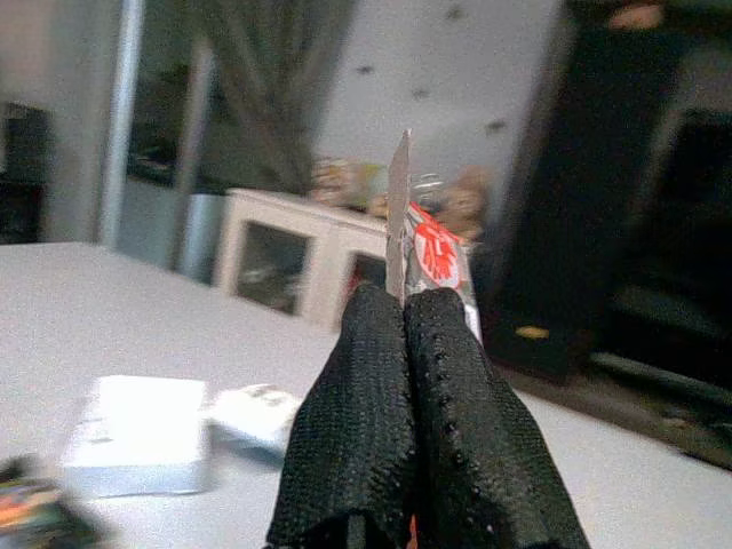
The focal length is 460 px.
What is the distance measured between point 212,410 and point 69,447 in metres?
0.124

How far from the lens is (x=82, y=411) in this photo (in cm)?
47.1

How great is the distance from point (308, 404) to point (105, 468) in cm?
38.8

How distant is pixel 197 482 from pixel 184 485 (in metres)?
0.010

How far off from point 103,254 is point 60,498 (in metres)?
0.806

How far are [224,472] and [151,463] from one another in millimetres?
78

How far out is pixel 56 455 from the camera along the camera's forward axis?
40.6cm

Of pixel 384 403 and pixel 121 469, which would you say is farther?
pixel 121 469

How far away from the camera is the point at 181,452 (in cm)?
40.2

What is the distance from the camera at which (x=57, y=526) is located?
0.304 m

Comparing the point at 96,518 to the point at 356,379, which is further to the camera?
the point at 96,518

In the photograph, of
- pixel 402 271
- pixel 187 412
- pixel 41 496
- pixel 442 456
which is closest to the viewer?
pixel 442 456

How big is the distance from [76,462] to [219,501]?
0.390 feet

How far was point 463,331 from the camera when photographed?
78 mm

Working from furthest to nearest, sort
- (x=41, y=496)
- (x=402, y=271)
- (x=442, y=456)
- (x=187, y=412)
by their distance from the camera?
(x=187, y=412), (x=41, y=496), (x=402, y=271), (x=442, y=456)

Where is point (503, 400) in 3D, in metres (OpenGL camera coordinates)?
(0.019, -0.018, -0.064)

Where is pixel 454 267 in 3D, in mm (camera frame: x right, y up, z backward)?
(29, 1, -149)

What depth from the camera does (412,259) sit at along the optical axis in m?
0.131

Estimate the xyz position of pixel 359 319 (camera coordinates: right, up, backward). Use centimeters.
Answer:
(-0.1, -0.9, -8.1)

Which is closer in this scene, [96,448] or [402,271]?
[402,271]

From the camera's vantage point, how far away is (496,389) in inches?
2.60

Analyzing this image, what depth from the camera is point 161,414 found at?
466 millimetres

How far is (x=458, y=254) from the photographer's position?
0.521 ft
